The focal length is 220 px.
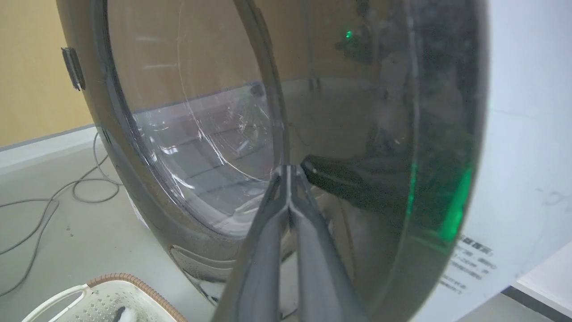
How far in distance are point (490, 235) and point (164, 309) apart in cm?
45.7

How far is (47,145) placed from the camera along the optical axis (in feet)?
2.64

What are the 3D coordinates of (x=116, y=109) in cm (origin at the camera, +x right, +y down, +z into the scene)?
(-25.3, -7.6, 32.2)

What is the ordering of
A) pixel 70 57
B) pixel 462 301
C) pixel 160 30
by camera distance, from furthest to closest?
pixel 70 57 → pixel 160 30 → pixel 462 301

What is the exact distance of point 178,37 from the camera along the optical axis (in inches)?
10.03

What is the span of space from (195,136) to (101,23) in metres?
0.18

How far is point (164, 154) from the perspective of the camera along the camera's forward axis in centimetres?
34.2

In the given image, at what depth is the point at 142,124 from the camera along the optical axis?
1.105ft

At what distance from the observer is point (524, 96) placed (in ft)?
0.30

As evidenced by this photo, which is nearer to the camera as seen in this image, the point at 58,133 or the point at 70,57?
the point at 70,57

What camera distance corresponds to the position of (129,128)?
0.33 m

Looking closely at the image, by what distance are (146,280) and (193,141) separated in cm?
42.7

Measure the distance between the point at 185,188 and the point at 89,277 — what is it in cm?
44.1

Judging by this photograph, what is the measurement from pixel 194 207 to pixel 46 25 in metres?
0.87

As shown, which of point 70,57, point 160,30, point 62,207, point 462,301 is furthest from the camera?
point 62,207

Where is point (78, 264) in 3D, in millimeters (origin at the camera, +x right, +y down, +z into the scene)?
(-521, 265, 524)

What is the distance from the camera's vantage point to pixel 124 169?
0.34 metres

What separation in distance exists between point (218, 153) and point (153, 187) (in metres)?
0.12

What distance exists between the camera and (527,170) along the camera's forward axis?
0.10 m

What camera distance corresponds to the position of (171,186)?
1.090 ft

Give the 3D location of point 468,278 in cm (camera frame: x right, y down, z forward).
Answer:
(12.1, 7.8, 13.8)

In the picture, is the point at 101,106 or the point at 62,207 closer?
the point at 101,106

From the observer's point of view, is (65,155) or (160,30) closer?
(160,30)
